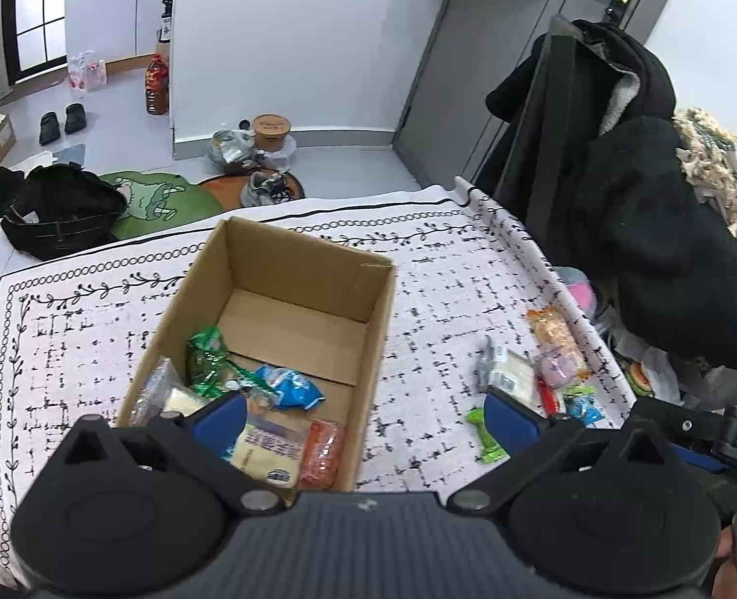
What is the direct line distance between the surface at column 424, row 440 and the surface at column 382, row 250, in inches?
Approximately 8.6 in

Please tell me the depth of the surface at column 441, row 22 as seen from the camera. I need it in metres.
Approximately 1.042 m

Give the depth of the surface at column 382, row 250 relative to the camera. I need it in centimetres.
Approximately 42.2 cm

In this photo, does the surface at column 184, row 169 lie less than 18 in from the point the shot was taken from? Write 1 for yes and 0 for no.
0

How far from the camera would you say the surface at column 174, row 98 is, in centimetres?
Approximately 97.4 cm

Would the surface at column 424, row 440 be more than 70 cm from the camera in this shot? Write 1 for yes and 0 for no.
0

